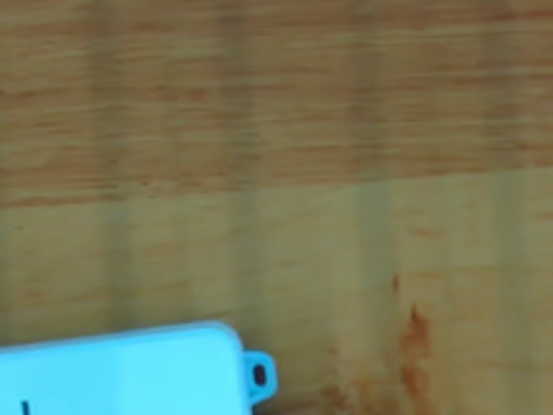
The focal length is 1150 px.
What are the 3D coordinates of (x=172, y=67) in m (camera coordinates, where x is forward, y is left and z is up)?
(0.356, 0.032, 0.044)

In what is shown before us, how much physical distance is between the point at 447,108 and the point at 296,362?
91 millimetres

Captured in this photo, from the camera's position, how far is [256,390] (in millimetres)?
351

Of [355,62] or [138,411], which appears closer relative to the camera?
[138,411]

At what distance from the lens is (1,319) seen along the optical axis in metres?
0.354

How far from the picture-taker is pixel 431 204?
35.7cm

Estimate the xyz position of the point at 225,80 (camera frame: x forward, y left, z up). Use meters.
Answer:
(0.356, 0.016, 0.039)

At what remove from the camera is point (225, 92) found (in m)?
0.356

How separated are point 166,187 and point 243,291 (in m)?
0.040

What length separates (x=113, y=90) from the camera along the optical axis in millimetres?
355

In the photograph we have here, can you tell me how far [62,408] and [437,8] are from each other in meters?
0.165

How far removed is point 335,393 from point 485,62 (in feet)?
0.365

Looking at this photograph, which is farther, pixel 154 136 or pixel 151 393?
pixel 154 136

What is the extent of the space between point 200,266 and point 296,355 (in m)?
0.041

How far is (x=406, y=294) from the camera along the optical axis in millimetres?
357

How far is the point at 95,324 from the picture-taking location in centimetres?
35.5

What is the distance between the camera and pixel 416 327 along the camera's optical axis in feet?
1.171

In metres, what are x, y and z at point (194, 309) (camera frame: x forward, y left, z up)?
(0.355, 0.025, -0.032)

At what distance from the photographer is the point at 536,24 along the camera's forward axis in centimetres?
35.8

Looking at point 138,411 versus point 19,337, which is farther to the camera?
point 19,337
